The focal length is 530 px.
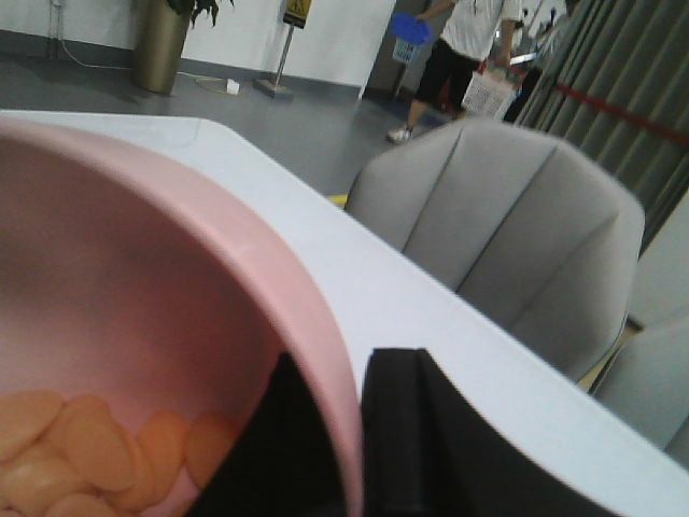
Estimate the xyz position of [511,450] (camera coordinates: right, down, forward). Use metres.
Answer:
(0.026, 0.031, 0.082)

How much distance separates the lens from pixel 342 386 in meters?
0.102

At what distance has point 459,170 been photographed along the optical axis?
964 millimetres

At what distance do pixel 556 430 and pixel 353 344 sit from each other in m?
0.209

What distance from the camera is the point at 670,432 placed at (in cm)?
77.5

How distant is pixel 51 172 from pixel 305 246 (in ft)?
1.679

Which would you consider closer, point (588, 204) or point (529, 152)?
point (588, 204)

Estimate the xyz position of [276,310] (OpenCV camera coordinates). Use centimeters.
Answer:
(-1.1, 1.1, 8.8)

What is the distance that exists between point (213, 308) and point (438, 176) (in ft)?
2.810

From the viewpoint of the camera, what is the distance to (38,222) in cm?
14.1

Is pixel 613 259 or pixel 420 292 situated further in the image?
pixel 613 259

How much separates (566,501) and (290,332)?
47 mm

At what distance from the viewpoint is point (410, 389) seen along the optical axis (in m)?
0.109

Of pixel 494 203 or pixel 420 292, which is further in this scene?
pixel 494 203

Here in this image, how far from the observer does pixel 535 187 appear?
93.3 cm

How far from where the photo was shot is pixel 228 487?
0.079 m

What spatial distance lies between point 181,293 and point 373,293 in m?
0.452

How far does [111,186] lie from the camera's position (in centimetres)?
13.1

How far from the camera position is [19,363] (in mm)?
158

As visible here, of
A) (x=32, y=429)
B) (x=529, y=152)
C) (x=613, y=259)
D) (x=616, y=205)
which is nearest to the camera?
(x=32, y=429)

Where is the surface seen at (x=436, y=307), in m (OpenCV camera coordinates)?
(0.112, 0.072, 0.626)

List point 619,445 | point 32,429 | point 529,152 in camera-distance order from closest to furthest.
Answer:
point 32,429 < point 619,445 < point 529,152

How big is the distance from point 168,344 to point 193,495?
0.045m
